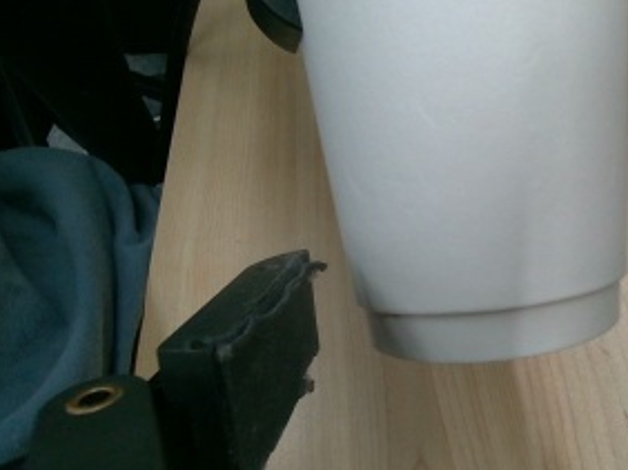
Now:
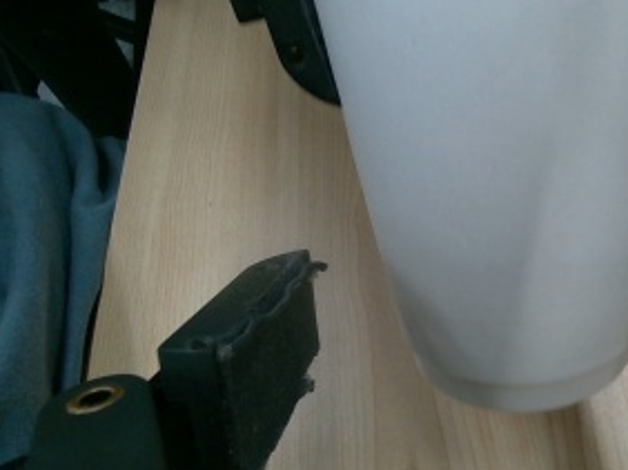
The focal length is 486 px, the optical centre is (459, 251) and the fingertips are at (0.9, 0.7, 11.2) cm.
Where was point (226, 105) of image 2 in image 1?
[249, 155]
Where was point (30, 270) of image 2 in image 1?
[89, 300]
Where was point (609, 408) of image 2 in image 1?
[585, 404]
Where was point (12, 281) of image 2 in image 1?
[75, 310]
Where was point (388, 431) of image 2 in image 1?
[398, 431]
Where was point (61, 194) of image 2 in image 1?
[106, 236]
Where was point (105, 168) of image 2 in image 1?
[140, 212]
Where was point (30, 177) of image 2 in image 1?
[83, 221]
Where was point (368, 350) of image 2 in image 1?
[379, 363]
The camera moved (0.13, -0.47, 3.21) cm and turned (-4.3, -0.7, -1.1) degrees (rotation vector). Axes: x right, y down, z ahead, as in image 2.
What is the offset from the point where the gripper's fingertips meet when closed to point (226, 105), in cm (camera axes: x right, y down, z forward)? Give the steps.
Same point in image 1: (249, 155)
Lens distortion: small
Without the rotation = (249, 155) rotated by (4.3, 0.7, 1.1) degrees = (255, 113)
Disparity in x = 255 − 226 = 29 px
Pixels from centre = 255 − 459 = -204 px
Depth = (focal length × move right − pixels from centre × move ahead) ÷ disparity = (486 × 0.13 − (-204) × 3.21) ÷ 29 = (63.18 − (-654.84)) ÷ 29 = 718.02 ÷ 29 = 24.8 cm
Right of the camera = (x − centre x) × depth ÷ focal length = (226 − 459) × 24.8 ÷ 486 = -11.9 cm
Down from the camera = (y − centre y) × depth ÷ focal length = (105 − 251) × 24.8 ÷ 486 = -7.5 cm
From the fingertips = (right, down, depth) − fingertips = (-11.9, -7.5, 24.8) − (0.9, 0.7, 11.2) = (-12.8, -8.2, 13.6) cm
Would the fingertips close on that exact spot? no
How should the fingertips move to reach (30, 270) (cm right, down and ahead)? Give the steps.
Same point in image 1: (89, 300)
Lens distortion: small
Without the rotation = (89, 300) rotated by (4.3, 0.7, 1.1) degrees = (99, 256)
Disparity in x = 99 − 30 = 69 px
Pixels from centre = 99 − 459 = -360 px
Depth = (focal length × move right − pixels from centre × move ahead) ÷ disparity = (486 × 0.13 − (-360) × 3.21) ÷ 69 = (63.18 − (-1155.6)) ÷ 69 = 1218.78 ÷ 69 = 17.7 cm
Right of the camera ≈ -15.8 cm
Down from the camera ≈ 0.7 cm
From the fingertips = (right, down, depth) − fingertips = (-15.8, 0.7, 17.7) − (0.9, 0.7, 11.2) = (-16.7, 0.0, 6.5) cm
Would the fingertips close on that exact spot? no
